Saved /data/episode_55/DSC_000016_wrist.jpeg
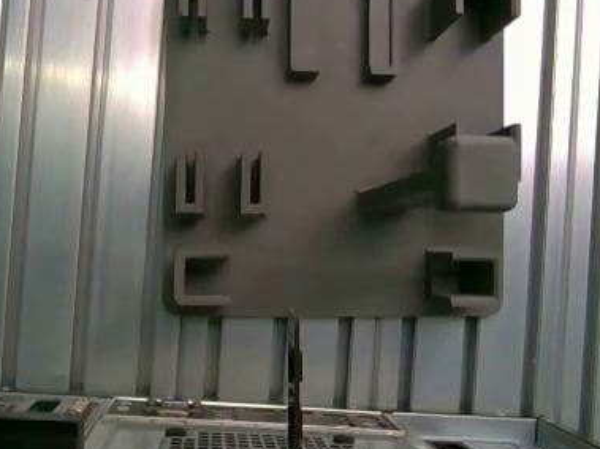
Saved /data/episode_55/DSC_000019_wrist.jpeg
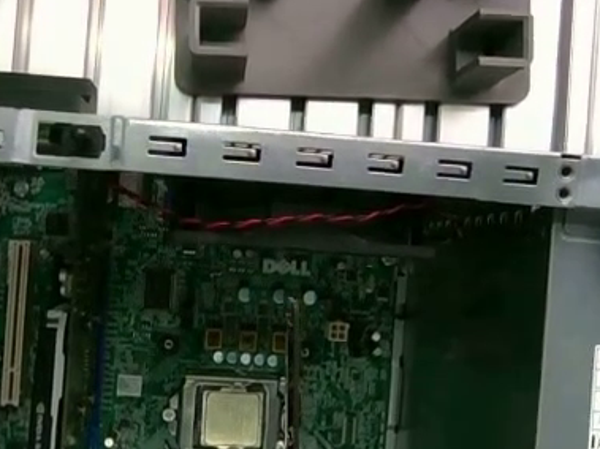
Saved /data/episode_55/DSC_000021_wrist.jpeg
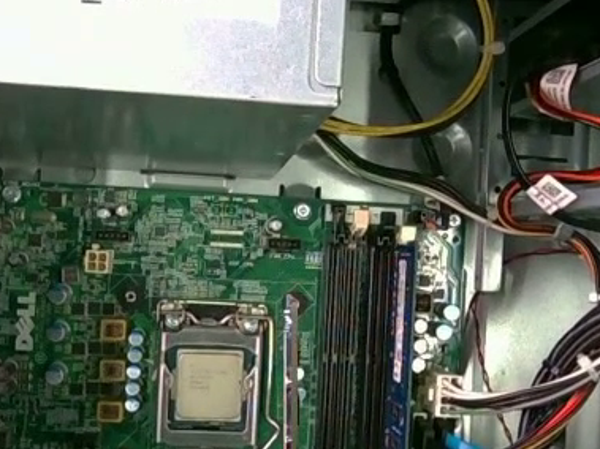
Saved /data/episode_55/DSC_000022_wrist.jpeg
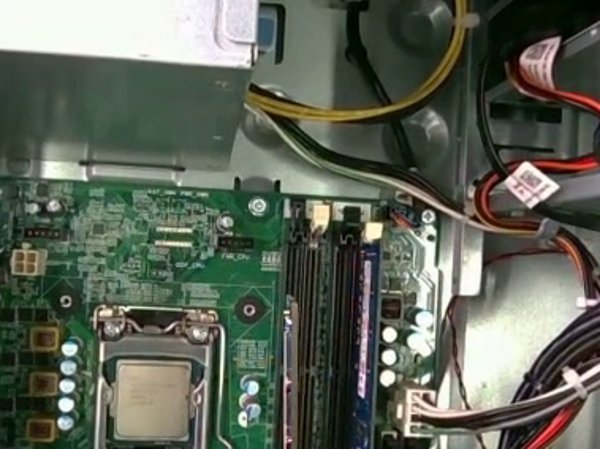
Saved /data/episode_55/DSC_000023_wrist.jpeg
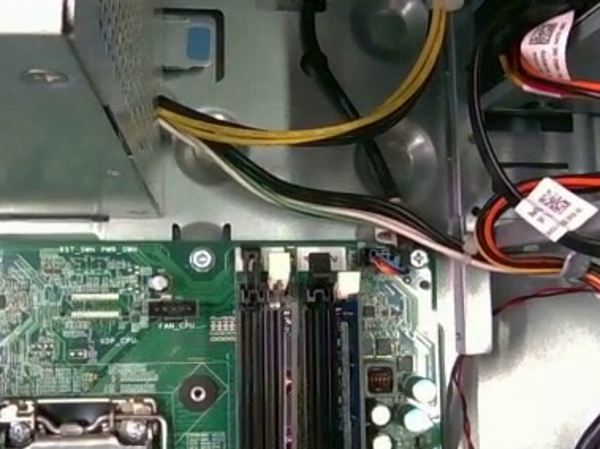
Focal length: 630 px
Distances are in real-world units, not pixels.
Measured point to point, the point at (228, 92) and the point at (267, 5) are 3.6 cm apart.
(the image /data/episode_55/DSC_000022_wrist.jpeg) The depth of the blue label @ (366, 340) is 24.5 cm.
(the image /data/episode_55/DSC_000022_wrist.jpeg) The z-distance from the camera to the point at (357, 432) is 24.4 cm.
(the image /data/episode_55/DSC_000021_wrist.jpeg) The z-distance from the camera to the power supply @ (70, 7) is 14.4 cm.
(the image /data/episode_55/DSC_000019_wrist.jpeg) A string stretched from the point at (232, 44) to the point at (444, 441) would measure 23.2 cm.
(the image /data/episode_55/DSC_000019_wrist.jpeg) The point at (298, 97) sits 36.2 cm from the camera.
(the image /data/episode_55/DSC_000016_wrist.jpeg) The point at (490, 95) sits 39.4 cm from the camera.
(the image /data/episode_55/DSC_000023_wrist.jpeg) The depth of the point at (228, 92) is 22.3 cm.
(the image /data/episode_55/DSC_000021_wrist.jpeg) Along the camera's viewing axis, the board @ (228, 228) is 28.8 cm out.
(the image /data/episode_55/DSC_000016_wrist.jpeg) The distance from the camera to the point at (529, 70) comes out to 40.6 cm.
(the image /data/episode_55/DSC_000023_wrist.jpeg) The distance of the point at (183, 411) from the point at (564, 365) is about 14.0 cm.
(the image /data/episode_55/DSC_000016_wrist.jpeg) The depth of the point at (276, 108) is 37.4 cm.
